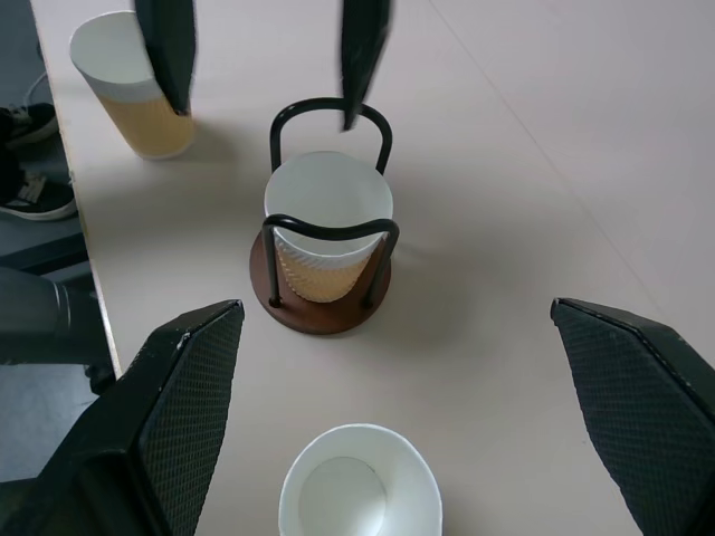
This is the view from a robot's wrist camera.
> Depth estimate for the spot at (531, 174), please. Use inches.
15.9 in.
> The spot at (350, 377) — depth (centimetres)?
30.1 cm from the camera.
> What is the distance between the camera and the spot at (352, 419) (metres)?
The camera is 0.287 m from the spot at (352, 419).
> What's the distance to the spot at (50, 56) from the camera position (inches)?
Depth: 15.3 in.
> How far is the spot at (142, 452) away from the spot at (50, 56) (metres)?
Looks like 0.462 m.
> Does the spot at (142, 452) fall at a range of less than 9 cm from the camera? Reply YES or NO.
YES
